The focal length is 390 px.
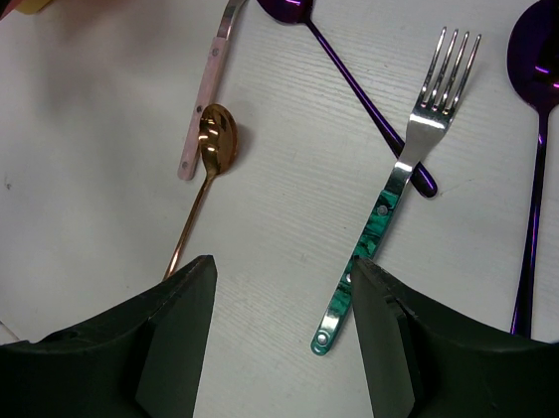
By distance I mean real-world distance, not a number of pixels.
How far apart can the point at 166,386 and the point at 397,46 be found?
0.24 m

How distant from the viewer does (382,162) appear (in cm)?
25.0

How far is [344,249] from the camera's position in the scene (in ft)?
0.85

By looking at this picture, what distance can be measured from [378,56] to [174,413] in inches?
9.36

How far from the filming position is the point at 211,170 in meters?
0.29

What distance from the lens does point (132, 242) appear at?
34.2 centimetres

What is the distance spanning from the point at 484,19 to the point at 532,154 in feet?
0.28

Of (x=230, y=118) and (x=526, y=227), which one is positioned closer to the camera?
(x=526, y=227)

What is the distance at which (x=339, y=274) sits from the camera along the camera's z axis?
0.26m

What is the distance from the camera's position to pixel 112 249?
0.35 meters

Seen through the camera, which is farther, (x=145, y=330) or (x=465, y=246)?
(x=465, y=246)

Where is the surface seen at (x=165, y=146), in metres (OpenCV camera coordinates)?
(-0.097, -0.053, 0.333)

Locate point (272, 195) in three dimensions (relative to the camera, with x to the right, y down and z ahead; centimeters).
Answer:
(-0.5, -1.0, 28.4)

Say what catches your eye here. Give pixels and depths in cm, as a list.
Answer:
- table (86, 221): 37.1 cm
- copper spoon (215, 137): 27.9 cm
- teal-handled fork (404, 172): 23.8 cm

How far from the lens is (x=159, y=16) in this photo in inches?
13.63

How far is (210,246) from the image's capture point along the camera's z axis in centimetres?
30.6

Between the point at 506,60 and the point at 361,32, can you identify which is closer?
the point at 506,60

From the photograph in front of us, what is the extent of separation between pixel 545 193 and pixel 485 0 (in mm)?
119
